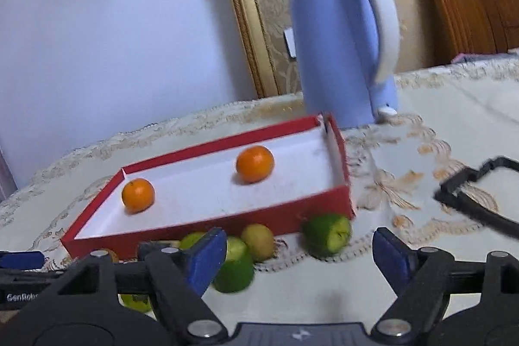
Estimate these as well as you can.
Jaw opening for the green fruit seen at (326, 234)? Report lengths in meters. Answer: approx. 0.037 m
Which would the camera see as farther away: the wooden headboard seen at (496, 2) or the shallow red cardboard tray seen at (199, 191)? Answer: the wooden headboard
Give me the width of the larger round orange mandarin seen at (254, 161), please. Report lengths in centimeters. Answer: approx. 4.4 cm
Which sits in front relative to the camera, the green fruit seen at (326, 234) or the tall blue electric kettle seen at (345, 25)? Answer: the green fruit
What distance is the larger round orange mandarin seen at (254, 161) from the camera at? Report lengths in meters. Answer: approx. 0.359 m
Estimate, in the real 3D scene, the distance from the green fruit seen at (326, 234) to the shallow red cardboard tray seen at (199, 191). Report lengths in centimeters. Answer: approx. 21.0 cm
